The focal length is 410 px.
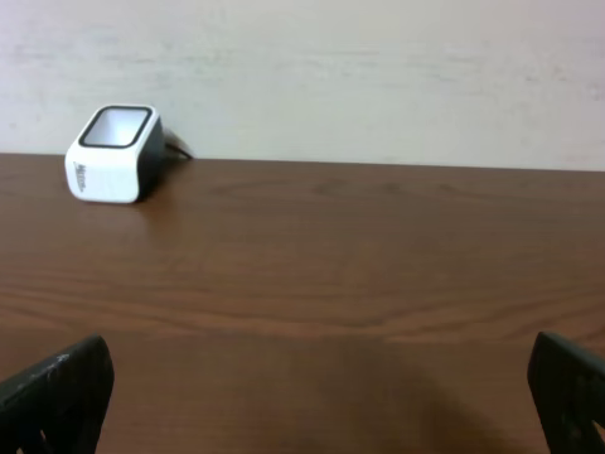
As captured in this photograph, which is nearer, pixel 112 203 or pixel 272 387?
pixel 272 387

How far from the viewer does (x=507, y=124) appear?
1.821ft

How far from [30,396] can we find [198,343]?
0.811ft

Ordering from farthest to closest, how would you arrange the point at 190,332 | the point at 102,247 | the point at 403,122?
the point at 403,122, the point at 102,247, the point at 190,332

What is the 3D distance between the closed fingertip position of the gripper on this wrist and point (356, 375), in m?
0.203

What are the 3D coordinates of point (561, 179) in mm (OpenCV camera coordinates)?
(363, -66, 558)

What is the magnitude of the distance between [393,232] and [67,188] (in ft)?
1.344

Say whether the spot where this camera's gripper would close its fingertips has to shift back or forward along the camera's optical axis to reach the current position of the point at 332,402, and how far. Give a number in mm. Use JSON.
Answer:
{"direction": "forward", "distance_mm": 170}

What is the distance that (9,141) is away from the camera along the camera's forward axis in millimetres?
616

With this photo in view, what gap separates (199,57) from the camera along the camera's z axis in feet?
1.764

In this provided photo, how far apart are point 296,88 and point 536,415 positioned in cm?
45.3

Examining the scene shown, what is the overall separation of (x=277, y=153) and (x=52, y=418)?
1.786 feet

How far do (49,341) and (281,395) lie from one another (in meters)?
0.183

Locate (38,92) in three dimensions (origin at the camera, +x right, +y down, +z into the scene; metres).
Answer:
(-0.367, -0.187, 0.575)

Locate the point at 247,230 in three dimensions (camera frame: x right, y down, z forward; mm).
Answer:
(-58, 3, 443)

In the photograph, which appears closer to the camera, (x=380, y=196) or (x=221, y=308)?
(x=221, y=308)

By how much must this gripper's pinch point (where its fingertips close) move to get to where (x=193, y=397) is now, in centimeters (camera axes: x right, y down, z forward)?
(-7.4, 7.7, 17.4)

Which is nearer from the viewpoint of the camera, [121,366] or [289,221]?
[121,366]

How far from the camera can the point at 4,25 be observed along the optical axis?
53.5 centimetres

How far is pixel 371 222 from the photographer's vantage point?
17.99 inches

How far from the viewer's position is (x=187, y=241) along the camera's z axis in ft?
1.390

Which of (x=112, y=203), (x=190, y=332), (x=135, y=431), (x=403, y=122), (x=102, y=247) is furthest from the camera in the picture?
(x=403, y=122)

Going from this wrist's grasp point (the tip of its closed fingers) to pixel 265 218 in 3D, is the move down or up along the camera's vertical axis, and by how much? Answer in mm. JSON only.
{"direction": "up", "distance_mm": 44}

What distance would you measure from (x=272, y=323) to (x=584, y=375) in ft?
0.874

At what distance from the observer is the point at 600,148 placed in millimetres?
563

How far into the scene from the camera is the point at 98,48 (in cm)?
54.1

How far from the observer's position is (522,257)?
1.314 feet
